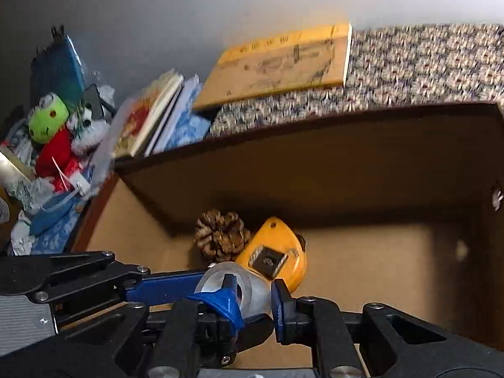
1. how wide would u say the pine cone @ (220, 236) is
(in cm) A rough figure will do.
4 centimetres
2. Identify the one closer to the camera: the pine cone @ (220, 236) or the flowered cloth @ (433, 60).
the pine cone
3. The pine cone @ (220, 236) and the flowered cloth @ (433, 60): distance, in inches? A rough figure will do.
14 inches
